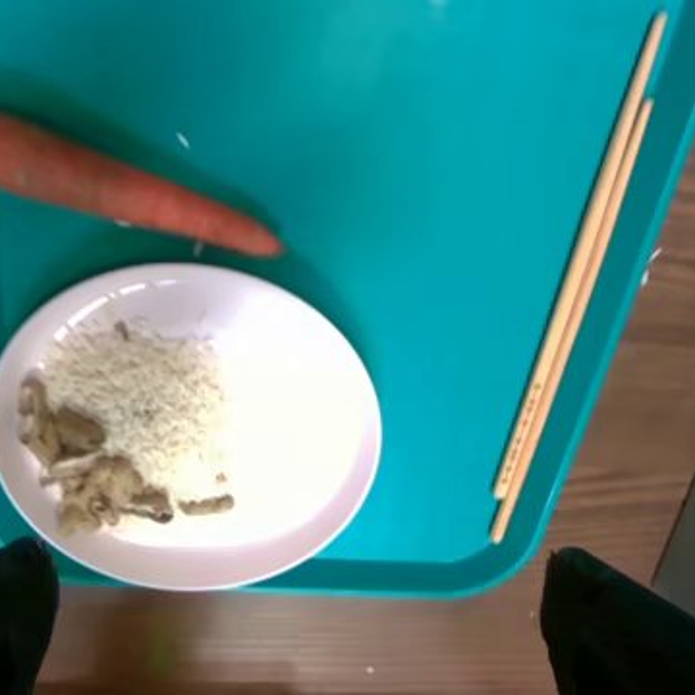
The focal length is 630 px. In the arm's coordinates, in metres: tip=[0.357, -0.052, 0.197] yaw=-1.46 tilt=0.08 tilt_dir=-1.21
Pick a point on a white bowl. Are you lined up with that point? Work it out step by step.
White bowl: pixel (296, 385)
Going straight down, the gripper lands at: (267, 238)
Offset right in the image ≈ 0.013 m
Offset up in the image ≈ -0.074 m
Image right, in the arm's axes = (cos(yaw), sin(yaw)) = (cos(-1.46), sin(-1.46)) = (0.111, -0.994)
Image up, in the arm's axes = (-sin(yaw), cos(yaw)) = (0.994, 0.111)
Move = offset right × image right + offset up × image up = 0.013 × (0.111, -0.994) + (-0.074) × (0.994, 0.111) = (-0.072, -0.021) m
Target = tip + move = (0.357, -0.052) + (-0.072, -0.021) = (0.285, -0.073) m
Length of the move = √((-0.072)² + (-0.021)²) = 0.075 m
Lined up (within 0.02 m)? 0.075 ≥ 0.02, so no
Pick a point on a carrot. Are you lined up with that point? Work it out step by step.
Carrot: pixel (26, 161)
Going straight down, the gripper lands at: (267, 238)
Offset right in the image ≈ -0.091 m
Offset up in the image ≈ 0.034 m
Image right, in the arm's axes = (cos(yaw), sin(yaw)) = (cos(-1.46), sin(-1.46)) = (0.111, -0.994)
Image up, in the arm's axes = (-sin(yaw), cos(yaw)) = (0.994, 0.111)
Move = offset right × image right + offset up × image up = -0.091 × (0.111, -0.994) + 0.034 × (0.994, 0.111) = (0.024, 0.094) m
Target = tip + move = (0.357, -0.052) + (0.024, 0.094) = (0.381, 0.042) m
Length of the move = √(0.024² + 0.094²) = 0.097 m
Lined up (within 0.02 m)? 0.097 ≥ 0.02, so no
